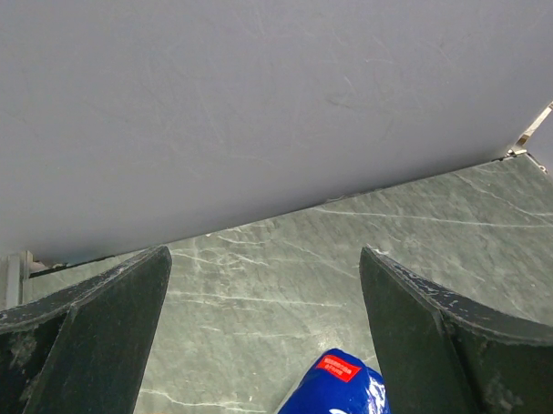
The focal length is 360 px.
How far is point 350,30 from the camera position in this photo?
300 mm

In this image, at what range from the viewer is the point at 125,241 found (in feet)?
1.38

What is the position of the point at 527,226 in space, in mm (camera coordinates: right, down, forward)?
(338, 26, 475)

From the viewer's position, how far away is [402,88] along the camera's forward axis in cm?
38.0

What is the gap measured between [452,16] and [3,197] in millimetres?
439

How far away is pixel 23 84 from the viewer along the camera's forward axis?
0.24 m

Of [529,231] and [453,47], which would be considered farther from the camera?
[529,231]

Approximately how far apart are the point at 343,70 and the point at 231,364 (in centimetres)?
29.7

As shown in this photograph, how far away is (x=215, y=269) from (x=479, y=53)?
370mm

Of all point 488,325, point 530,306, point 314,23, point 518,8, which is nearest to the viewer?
point 488,325

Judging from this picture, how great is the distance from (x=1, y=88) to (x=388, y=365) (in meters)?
0.29

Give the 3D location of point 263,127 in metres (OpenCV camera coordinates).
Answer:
(-0.013, -0.078, 0.354)

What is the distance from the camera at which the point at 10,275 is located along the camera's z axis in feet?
1.21

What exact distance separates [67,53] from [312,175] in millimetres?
286

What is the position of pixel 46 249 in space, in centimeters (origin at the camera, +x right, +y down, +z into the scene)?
(-25.3, 4.7, 38.9)

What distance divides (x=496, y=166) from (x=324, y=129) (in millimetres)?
322

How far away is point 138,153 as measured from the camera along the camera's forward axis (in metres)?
0.33

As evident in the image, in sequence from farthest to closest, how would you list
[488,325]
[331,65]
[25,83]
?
[331,65] > [25,83] > [488,325]

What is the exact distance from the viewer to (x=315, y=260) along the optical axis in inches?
16.35

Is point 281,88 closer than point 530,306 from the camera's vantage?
Yes

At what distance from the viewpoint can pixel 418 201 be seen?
0.48 meters

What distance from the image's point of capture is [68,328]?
74 millimetres

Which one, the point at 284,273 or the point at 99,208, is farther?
the point at 284,273
